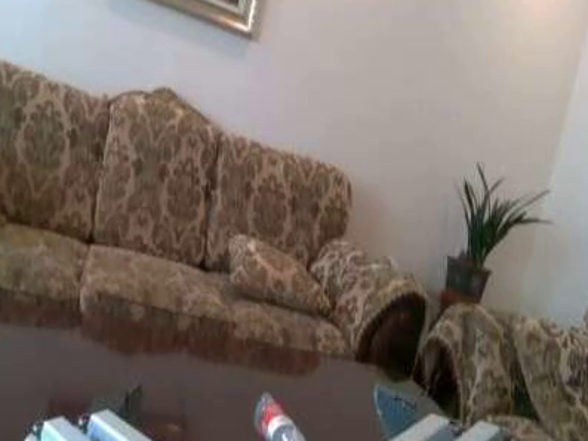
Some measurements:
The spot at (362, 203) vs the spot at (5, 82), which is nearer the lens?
the spot at (5, 82)
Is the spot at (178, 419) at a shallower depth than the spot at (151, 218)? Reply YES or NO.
YES
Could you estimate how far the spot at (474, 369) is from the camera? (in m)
1.93 m
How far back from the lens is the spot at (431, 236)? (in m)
3.30 m
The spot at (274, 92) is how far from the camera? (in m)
2.81 m
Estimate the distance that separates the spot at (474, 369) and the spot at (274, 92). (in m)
1.55 m
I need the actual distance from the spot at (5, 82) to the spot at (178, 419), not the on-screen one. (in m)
1.70 m
